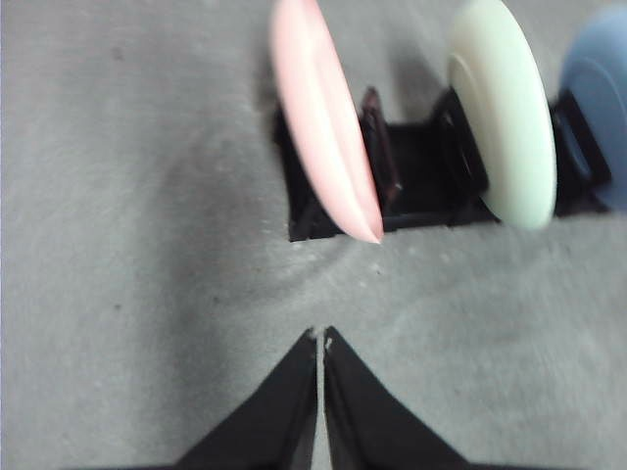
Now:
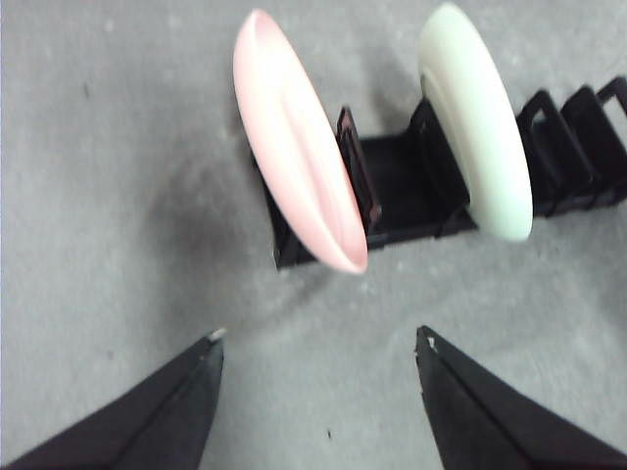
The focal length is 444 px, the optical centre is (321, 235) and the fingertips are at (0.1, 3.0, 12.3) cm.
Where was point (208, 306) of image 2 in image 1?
[218, 270]
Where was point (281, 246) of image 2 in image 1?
[296, 218]
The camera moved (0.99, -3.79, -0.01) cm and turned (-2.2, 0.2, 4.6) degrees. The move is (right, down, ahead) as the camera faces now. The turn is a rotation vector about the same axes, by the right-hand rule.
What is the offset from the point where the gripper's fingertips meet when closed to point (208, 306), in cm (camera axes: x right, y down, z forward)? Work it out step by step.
In image 1: (218, 270)
Lens distortion: small
With the camera's turn undone = (218, 270) rotated by (2.2, -0.2, -4.6) degrees = (219, 261)
Shift in y = 261 - 306 = -45 px
Pixels from centre = 261 - 235 = 26 px
Depth = (focal length * move down - pixels from centre * move ahead) / shift = (444 * (-3.79) - 26 * (-0.01)) / (-45) = (-1682.76 - (-0.26)) / (-45) = -1682.5 / (-45) = 37.4 cm
Right of the camera = (x - centre x) * depth / focal length = (208 - 321) * 37.4 / 444 = -9.5 cm
Down from the camera = (y - centre y) * depth / focal length = (306 - 235) * 37.4 / 444 = 6.0 cm
Offset = (right, down, depth) - fingertips = (-9.5, 6.0, 37.4) - (0.1, 3.0, 12.3) = (-9.6, 3.0, 25.1) cm
Would closing now pinch that exact spot? no
